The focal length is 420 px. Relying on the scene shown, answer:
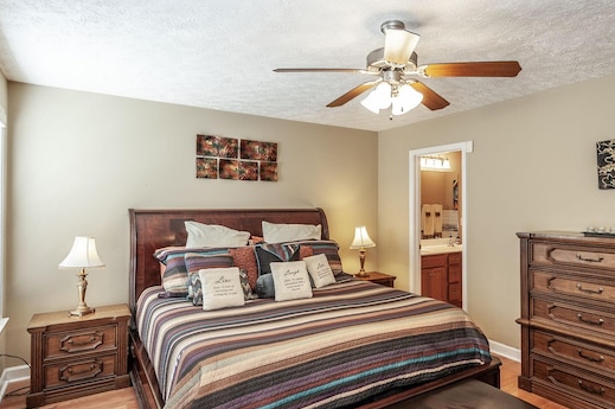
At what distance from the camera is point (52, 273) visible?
3.52m

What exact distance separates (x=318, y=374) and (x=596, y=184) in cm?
257

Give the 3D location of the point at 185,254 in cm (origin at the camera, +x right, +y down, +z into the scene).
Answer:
(-95, 39, 334)

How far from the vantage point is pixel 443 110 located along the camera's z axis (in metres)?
4.14

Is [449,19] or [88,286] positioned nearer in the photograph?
[449,19]

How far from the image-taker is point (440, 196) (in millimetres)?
5888

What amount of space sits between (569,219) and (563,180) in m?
0.32

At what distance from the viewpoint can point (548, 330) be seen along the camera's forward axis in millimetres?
2971

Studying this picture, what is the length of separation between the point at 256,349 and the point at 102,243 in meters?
2.29

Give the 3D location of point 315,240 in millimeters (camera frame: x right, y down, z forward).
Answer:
(87, 348, 4111)

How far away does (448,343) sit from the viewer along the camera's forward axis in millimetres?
2458

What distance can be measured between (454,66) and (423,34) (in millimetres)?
371

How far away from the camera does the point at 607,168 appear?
117 inches

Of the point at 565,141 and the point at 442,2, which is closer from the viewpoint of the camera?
the point at 442,2

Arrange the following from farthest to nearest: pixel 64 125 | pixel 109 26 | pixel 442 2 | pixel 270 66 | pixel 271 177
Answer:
pixel 271 177 → pixel 64 125 → pixel 270 66 → pixel 109 26 → pixel 442 2

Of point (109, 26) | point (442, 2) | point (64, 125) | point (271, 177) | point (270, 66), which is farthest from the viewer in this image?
point (271, 177)

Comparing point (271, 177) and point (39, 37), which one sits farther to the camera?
point (271, 177)

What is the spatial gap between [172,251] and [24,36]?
1.72 metres

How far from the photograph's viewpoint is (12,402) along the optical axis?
3.12 meters

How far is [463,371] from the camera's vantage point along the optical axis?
246 cm

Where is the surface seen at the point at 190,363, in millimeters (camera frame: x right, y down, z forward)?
(-533, 726, 1961)

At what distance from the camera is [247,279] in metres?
3.17

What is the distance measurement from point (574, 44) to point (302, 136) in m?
2.82
